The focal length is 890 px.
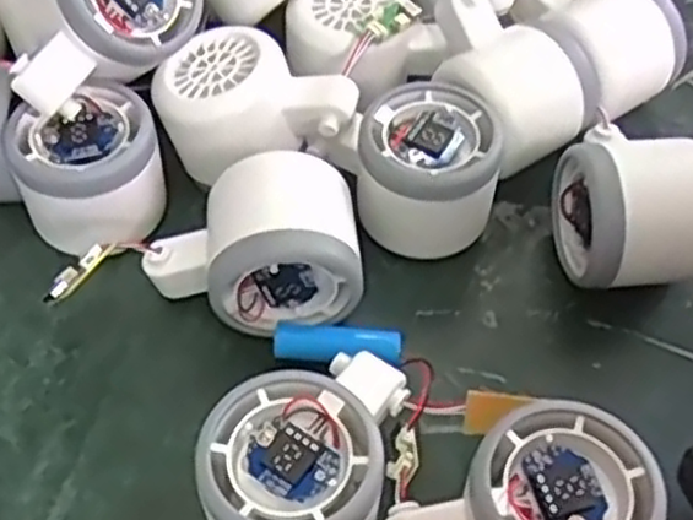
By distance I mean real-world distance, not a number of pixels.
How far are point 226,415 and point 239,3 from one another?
0.20m

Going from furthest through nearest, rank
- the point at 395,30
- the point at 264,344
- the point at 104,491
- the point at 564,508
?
the point at 395,30, the point at 264,344, the point at 104,491, the point at 564,508

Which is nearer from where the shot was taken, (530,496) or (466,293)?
(530,496)

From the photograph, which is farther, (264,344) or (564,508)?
(264,344)

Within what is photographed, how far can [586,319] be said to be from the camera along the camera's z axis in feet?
1.22

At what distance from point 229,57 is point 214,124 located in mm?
32

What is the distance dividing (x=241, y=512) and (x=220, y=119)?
164 mm

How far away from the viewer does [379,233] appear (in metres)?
0.39

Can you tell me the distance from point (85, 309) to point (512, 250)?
0.18 meters

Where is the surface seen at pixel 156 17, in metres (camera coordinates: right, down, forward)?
(-0.077, -0.098, 0.361)

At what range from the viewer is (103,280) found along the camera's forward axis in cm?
37.8

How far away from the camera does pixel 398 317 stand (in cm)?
37.1

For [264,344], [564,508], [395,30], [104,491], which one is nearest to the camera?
[564,508]

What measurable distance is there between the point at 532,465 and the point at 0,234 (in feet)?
0.81

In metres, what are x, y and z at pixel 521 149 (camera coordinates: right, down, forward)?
(0.075, -0.047, 0.382)

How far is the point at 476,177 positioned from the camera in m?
0.35

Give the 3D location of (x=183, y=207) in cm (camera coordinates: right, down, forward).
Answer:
(-7.3, -2.3, 39.9)

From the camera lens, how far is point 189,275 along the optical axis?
358 mm

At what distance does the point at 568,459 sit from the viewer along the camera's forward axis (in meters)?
0.28

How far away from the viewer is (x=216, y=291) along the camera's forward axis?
342 millimetres

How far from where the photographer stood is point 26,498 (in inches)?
12.60

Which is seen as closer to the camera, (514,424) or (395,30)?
(514,424)

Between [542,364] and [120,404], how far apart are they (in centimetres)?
16.7
